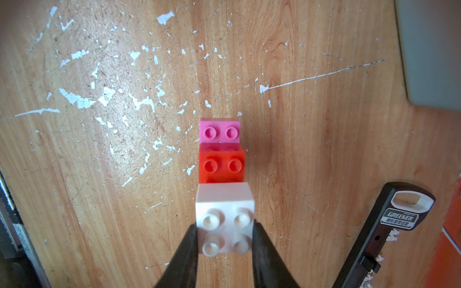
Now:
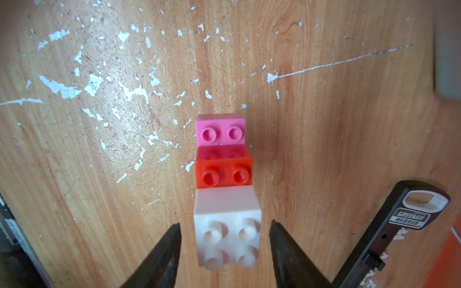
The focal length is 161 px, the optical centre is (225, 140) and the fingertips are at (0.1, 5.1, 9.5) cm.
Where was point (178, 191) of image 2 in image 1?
[180, 194]
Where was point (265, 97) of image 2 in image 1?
[259, 106]
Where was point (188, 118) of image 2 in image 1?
[189, 125]
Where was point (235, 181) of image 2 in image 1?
[230, 170]
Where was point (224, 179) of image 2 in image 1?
[222, 168]
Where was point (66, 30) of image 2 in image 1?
[86, 50]
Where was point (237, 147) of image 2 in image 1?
[233, 144]
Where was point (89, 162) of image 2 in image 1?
[97, 166]
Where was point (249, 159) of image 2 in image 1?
[243, 153]
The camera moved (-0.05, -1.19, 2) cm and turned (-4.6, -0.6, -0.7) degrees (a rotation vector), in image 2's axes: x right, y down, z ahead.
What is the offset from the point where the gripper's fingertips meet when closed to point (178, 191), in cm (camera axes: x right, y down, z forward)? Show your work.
In image 1: (180, 194)
Lens distortion: small
With the camera's turn undone = (180, 194) rotated by (4.6, 0.6, 0.7) degrees = (182, 179)
Shift in y = 179 − 191 = -12 px
Pixels from centre = 179 − 140 = 39 px
Depth = (focal length × move down − pixels from centre × move ahead) ÷ shift = (161 × (-1.19) − 39 × 2) ÷ (-12) = (-191.59 − 78) ÷ (-12) = -269.59 ÷ (-12) = 22.5 cm
Right of the camera ≈ -6.5 cm
Down from the camera ≈ 6.6 cm
Offset = (right, down, depth) − fingertips = (-6.5, 6.6, 22.5) − (0.1, 5.1, 9.5) = (-6.6, 1.5, 13.0) cm
Between the fingers? no
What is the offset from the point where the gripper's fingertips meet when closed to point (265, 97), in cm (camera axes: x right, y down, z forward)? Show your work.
In image 1: (259, 106)
Lens distortion: small
With the camera's turn undone = (259, 106) rotated by (4.6, 0.6, 0.7) degrees = (262, 93)
Shift in y = 93 − 97 = -4 px, too small to triangulate
Estimated depth ≈ 19.5 cm
Right of the camera ≈ 4.9 cm
Down from the camera ≈ -4.9 cm
Offset = (right, down, depth) − fingertips = (4.9, -4.9, 19.5) − (0.1, 5.1, 9.5) = (4.8, -10.0, 10.0) cm
Between the fingers? no
